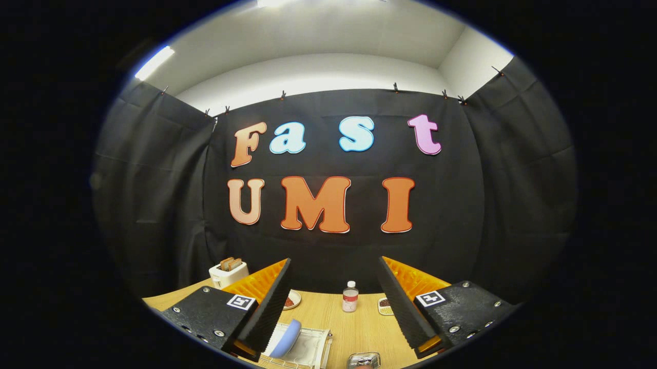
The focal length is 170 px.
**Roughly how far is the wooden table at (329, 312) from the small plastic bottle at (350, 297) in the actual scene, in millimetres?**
148

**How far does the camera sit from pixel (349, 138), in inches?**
31.0

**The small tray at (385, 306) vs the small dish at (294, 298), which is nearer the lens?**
small tray

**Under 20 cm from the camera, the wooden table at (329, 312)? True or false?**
false

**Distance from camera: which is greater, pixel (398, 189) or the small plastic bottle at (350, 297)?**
pixel (398, 189)

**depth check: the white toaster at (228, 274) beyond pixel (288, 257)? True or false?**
false

